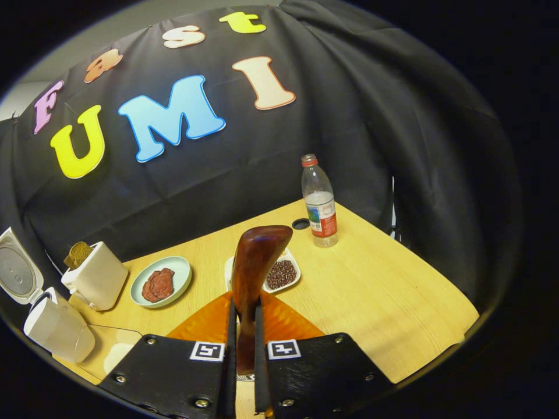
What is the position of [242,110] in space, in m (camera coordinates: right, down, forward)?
(-0.108, -0.383, 0.542)

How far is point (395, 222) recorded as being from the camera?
64.8cm

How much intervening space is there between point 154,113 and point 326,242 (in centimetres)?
69.4

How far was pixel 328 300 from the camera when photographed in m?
0.271

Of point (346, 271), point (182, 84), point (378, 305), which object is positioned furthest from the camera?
point (182, 84)

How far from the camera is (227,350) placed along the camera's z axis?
0.060 metres

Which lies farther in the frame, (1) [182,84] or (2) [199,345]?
(1) [182,84]

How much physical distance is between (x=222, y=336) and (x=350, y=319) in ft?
0.780

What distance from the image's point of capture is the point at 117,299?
0.337m

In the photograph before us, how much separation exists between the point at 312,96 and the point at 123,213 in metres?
0.890

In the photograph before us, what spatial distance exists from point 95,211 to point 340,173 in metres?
0.999

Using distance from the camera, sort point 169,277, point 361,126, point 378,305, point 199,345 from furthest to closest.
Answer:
point 361,126, point 169,277, point 378,305, point 199,345

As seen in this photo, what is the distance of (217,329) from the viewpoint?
0.077 metres

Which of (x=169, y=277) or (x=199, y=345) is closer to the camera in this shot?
(x=199, y=345)

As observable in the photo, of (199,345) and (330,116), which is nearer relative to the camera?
(199,345)

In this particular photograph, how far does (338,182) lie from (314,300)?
0.524 metres

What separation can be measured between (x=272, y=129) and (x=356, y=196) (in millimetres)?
421

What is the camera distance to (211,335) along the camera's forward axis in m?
0.070

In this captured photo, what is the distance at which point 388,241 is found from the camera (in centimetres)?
35.0

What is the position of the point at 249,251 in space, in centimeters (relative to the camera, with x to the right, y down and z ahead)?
(-1.4, 2.3, 8.8)

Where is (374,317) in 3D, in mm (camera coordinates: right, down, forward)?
(155, 179, 211)

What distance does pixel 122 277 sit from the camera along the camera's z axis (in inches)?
15.81

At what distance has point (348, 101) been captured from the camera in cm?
56.1
